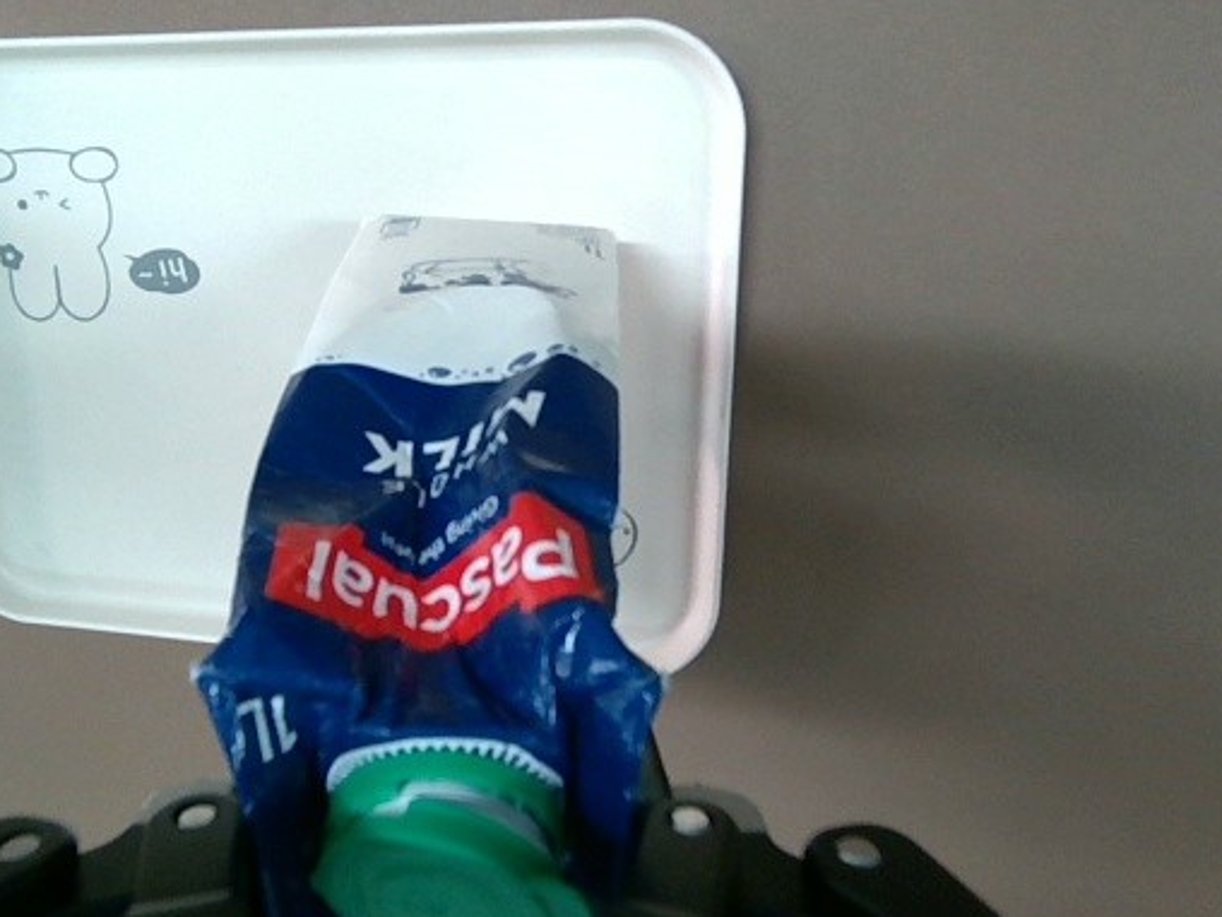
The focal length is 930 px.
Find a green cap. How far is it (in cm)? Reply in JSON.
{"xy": [439, 865], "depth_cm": 10.1}
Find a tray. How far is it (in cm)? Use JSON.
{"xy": [107, 352], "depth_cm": 35.3}
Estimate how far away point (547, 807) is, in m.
0.106
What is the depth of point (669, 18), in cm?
28.7
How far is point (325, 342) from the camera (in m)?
0.158
